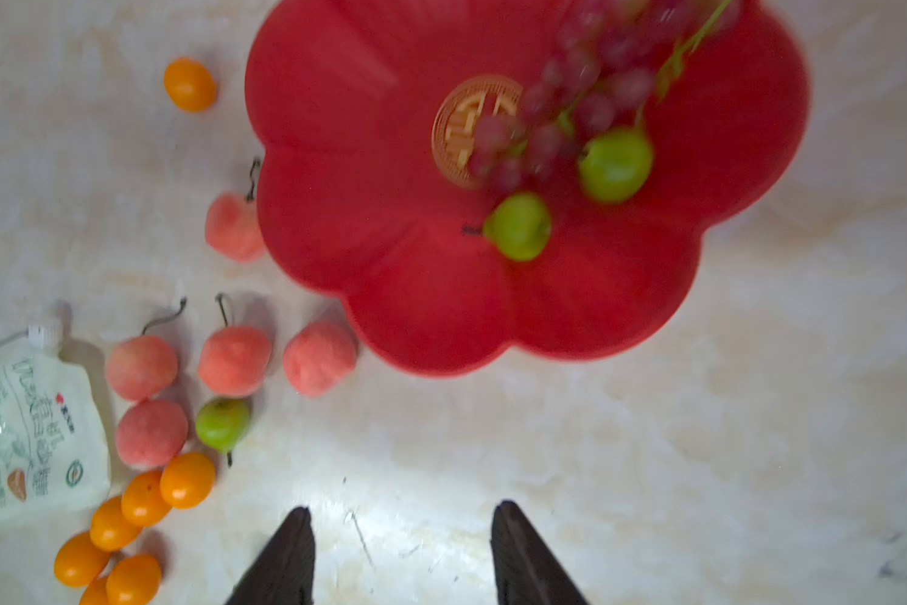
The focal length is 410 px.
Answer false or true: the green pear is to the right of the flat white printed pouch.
true
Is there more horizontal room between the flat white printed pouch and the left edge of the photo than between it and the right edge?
no
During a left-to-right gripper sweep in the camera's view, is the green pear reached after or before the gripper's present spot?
before
